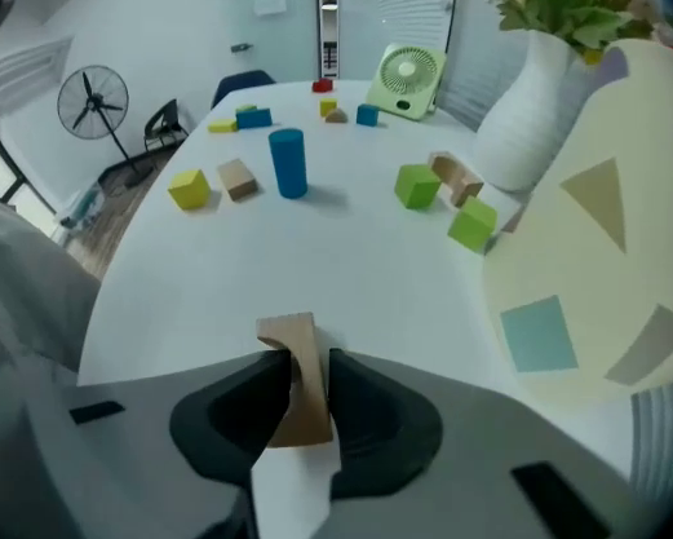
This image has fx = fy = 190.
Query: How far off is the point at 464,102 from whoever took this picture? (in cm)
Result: roughly 34.9 cm
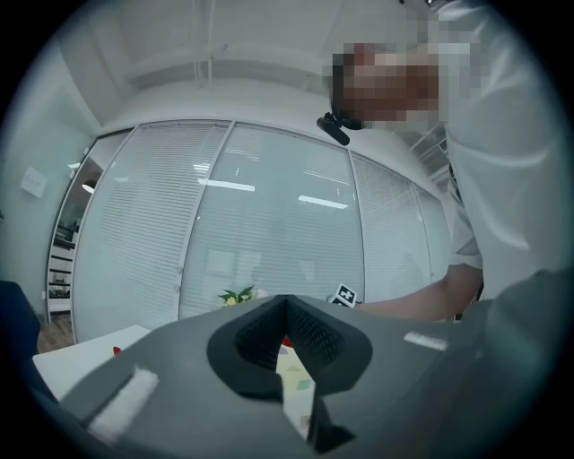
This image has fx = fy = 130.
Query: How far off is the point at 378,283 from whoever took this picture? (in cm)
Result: roughly 82.6 cm
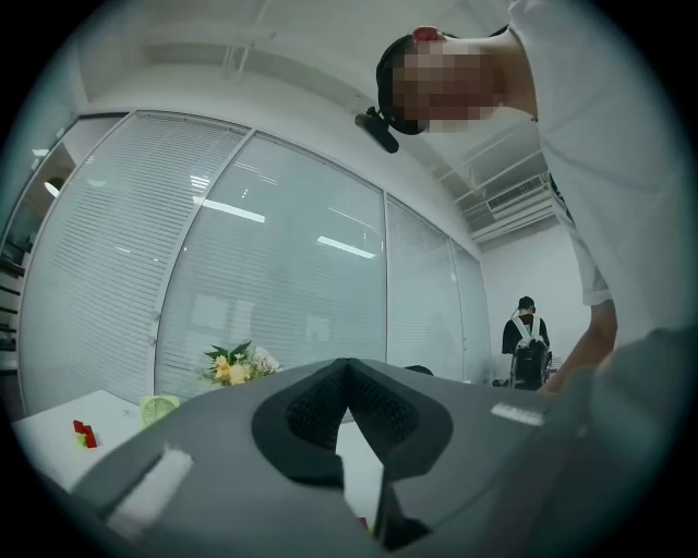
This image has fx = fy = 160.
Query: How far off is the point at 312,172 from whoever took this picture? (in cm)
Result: roughly 95.6 cm
